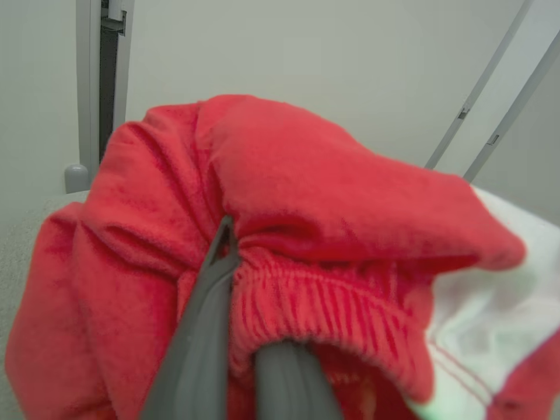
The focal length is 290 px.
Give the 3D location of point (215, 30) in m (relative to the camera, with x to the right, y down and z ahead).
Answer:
(-0.109, -0.305, 0.468)

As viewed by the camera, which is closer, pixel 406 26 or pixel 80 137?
pixel 80 137

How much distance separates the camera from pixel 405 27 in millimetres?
695

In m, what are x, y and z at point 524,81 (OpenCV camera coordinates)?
(0.725, -0.383, 0.899)

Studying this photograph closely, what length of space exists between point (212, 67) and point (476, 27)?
790 mm

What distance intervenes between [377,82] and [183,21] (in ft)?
1.68

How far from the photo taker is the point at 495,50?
952 mm

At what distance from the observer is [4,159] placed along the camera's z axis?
0.39 m

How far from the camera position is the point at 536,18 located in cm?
83.4

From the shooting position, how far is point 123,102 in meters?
0.45

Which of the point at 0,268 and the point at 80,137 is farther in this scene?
the point at 80,137

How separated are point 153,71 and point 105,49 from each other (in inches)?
3.00

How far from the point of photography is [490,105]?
3.213 feet

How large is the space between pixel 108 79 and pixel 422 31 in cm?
73.2

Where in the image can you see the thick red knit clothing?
(310, 192)

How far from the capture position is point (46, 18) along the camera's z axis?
336 mm

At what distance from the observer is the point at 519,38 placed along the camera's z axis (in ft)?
2.88

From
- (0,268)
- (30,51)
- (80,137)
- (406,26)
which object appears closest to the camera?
(0,268)
